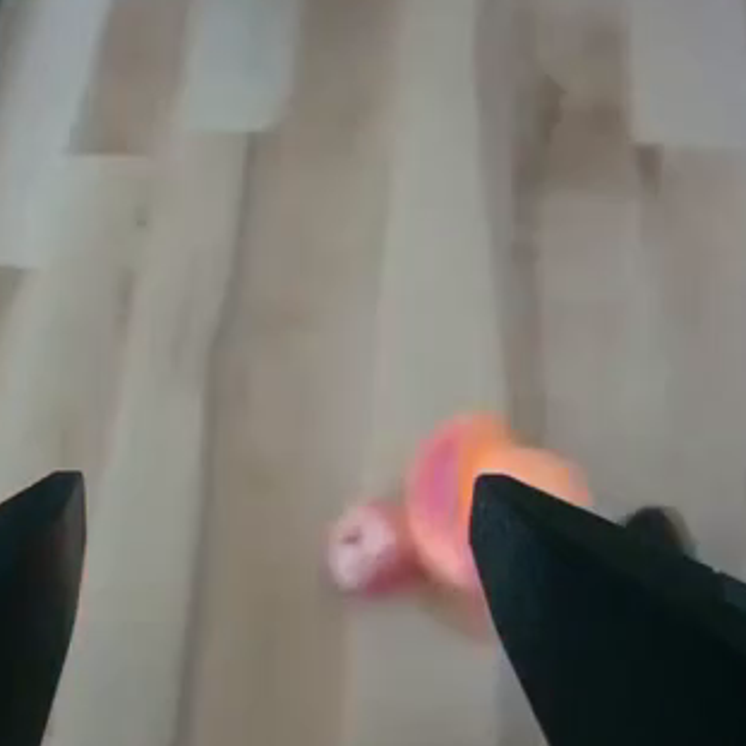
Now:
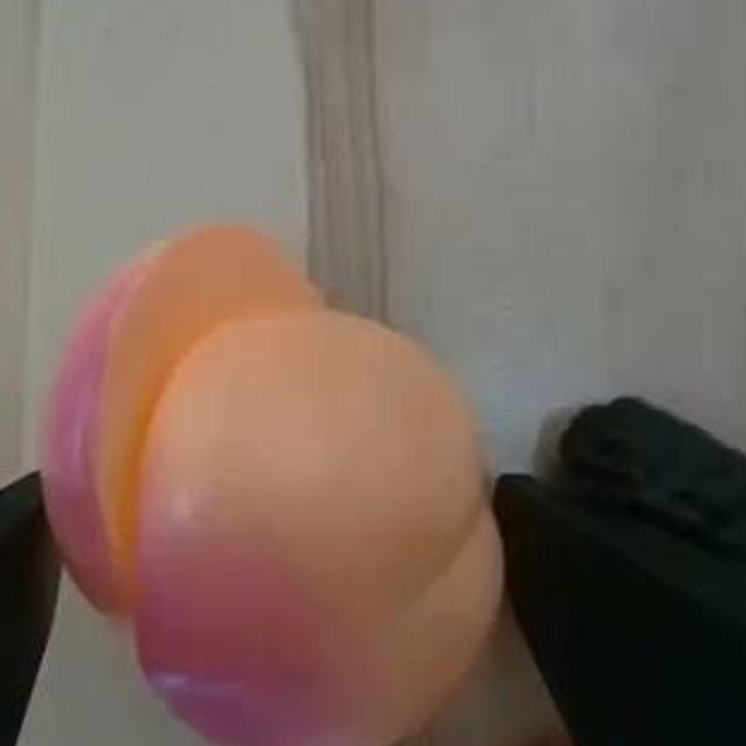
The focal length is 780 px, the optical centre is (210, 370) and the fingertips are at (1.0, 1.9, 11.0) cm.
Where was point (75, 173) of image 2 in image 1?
[389, 381]
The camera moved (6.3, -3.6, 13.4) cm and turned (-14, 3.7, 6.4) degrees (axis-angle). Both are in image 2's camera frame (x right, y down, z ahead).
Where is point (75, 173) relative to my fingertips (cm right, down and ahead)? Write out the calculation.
In image 1: (389, 381)
Lens distortion: small
Without the rotation = (389, 381) rotated by (14, -3.7, -6.4) degrees = (330, 171)
Parallax in x = 330 - 75 = 255 px
Pixels from centre = 330 - 210 = 120 px
Depth = (focal length * move right - pixels from centre * move ahead) / parallax = (780 * 6.3 - 120 * 13.4) / 255 = (4914 - 1608) / 255 = 3306 / 255 = 13.0 cm
Right of the camera = (x - centre x) * depth / focal length = (75 - 210) * 13.0 / 780 = -2.2 cm
Down from the camera = (y - centre y) * depth / focal length = (173 - 370) * 13.0 / 780 = -3.3 cm
From the fingertips = (right, down, depth) - fingertips = (-2.2, -3.3, 13.0) - (1.0, 1.9, 11.0) = (-3.2, -5.2, 2.0) cm
If I closed now, would that point be between the fingertips? no
